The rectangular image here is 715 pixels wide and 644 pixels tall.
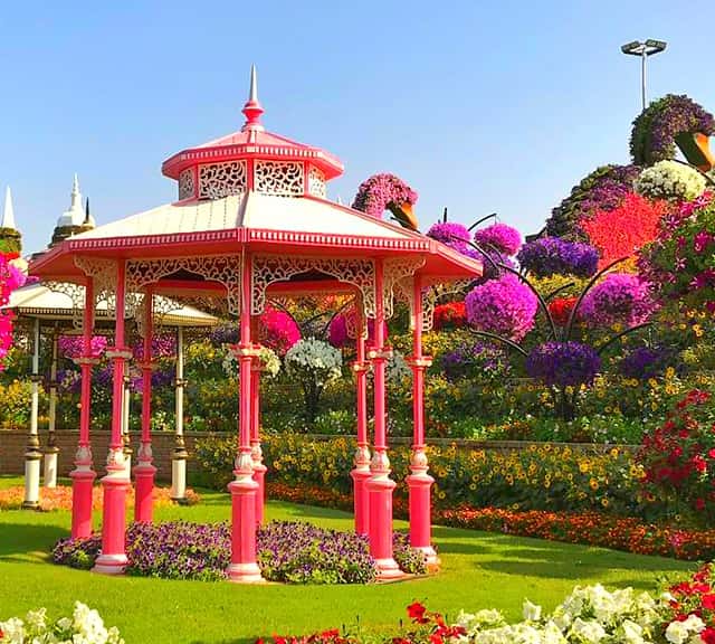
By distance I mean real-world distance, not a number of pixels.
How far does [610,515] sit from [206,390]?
1041 cm

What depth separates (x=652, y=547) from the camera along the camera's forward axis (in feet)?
37.7

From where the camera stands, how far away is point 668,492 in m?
11.2

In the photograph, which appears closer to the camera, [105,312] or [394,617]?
[394,617]

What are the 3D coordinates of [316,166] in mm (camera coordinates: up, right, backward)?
(1625, -425, -10977)

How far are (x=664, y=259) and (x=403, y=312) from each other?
43.1ft

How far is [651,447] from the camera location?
11.3m

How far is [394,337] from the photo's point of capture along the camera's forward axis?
77.0 ft

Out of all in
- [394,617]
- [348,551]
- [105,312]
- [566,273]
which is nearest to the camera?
[394,617]

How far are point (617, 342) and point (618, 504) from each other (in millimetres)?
8261

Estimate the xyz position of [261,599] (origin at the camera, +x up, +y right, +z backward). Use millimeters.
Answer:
(-2219, -764, -8414)

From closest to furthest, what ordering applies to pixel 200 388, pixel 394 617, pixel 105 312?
pixel 394 617
pixel 105 312
pixel 200 388

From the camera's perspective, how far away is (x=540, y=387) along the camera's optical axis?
60.1 ft

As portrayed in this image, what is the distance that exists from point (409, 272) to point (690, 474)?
3680mm

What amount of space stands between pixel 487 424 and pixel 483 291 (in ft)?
7.65

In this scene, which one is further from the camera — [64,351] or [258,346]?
[64,351]

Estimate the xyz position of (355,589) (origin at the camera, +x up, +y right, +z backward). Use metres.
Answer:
(-2.28, -0.01, -8.98)

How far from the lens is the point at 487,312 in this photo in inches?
729

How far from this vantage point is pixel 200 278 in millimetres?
12695

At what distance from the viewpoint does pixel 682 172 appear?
48.3 ft

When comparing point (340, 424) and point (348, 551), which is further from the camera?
point (340, 424)

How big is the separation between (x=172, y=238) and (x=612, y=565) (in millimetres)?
5447

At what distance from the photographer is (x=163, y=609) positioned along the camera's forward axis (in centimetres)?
804
